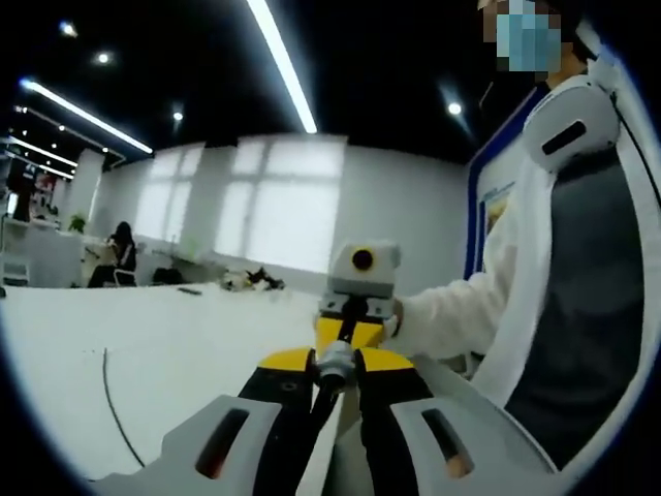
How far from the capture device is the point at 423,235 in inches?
97.10

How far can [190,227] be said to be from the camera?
269.9cm

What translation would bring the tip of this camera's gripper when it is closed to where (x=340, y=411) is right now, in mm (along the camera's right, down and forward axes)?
(11, 310, 285)

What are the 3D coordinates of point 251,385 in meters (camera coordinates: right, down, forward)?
(-0.031, 0.051, 0.067)

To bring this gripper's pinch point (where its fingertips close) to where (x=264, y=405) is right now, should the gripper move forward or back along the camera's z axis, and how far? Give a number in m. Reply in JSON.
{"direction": "back", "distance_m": 0.061}

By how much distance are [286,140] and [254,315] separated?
2508 mm

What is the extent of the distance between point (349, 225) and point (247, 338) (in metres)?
1.98

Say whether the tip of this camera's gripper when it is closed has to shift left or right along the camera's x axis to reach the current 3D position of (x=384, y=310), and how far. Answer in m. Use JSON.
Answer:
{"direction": "right", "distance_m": 0.048}

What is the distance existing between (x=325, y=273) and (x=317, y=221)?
2.018 ft

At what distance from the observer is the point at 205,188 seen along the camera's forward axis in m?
2.74

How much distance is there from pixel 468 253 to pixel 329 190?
1.89m

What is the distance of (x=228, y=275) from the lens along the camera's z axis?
1545 mm

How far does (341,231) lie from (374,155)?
3.573 feet

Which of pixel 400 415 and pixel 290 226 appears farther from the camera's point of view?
pixel 290 226

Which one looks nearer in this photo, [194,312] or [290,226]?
[194,312]

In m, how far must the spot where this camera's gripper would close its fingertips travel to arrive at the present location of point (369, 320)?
0.07

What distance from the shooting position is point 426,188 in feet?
8.23

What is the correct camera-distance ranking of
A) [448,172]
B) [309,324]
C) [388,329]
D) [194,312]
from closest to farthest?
[388,329] < [194,312] < [309,324] < [448,172]

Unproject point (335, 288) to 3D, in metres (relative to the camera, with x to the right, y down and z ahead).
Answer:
(0.001, 0.046, 0.257)

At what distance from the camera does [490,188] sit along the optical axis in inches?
75.44

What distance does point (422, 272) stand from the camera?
8.000 ft

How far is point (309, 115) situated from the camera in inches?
81.52

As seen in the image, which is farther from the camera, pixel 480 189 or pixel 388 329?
pixel 480 189

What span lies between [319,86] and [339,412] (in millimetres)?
2859

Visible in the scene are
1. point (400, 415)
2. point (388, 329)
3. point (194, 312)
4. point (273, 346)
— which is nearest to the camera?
point (400, 415)

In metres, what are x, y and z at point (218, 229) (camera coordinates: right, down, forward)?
(-1.559, -0.273, 2.661)

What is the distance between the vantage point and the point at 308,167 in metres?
2.64
